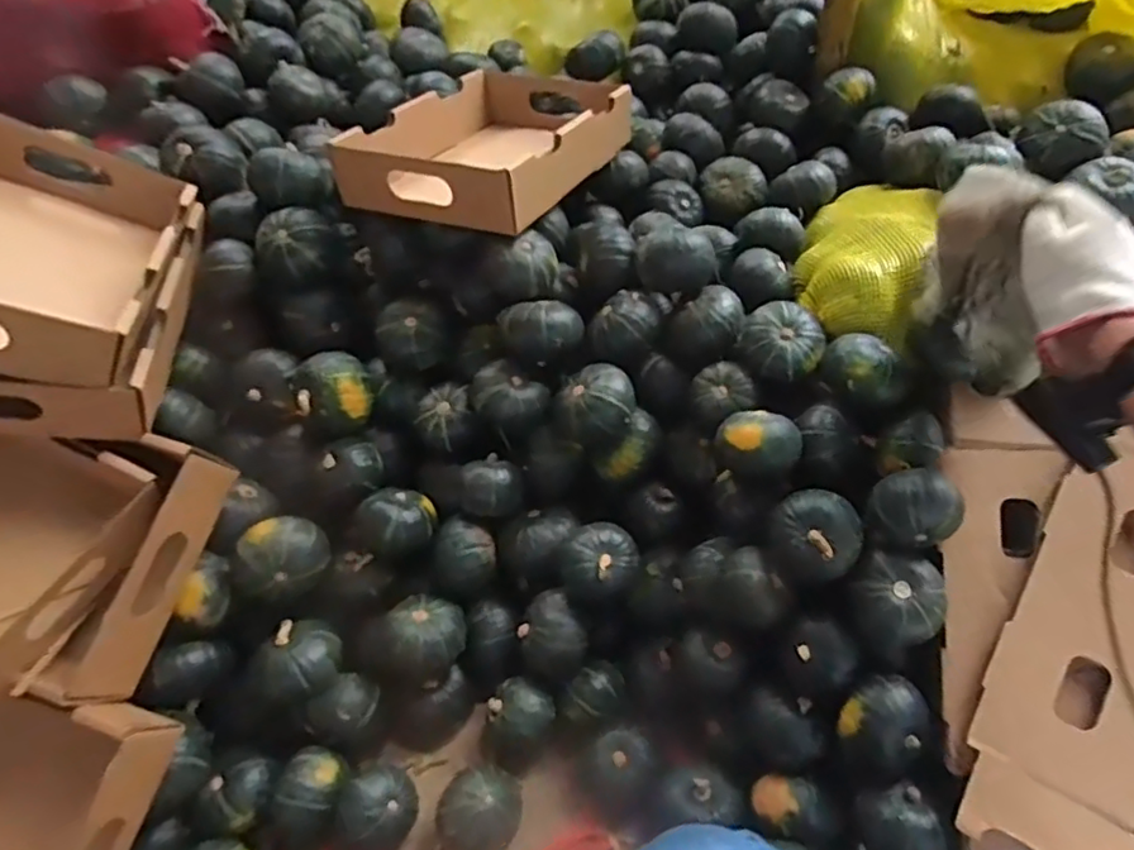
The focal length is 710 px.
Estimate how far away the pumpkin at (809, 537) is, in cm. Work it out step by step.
Endpoints: (766, 537), (864, 537)
Physical span ≈ 8.8 cm
Span in pixels = 864 − 766 = 98 px
Depth = focal length × physical span / span in pixels = 710 × 8.8 / 98 = 63.8 cm
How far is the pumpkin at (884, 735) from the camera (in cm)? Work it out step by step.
Endpoints: (884, 675), (884, 783)
Physical span ≈ 9.4 cm
Span in pixels = 783 − 675 = 108 px
Depth = focal length × physical span / span in pixels = 710 × 9.4 / 108 = 61.8 cm
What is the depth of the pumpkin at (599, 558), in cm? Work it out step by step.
Endpoints: (598, 522), (598, 605)
Physical span ≈ 8.3 cm
Span in pixels = 605 − 522 = 83 px
Depth = focal length × physical span / span in pixels = 710 × 8.3 / 83 = 71.0 cm
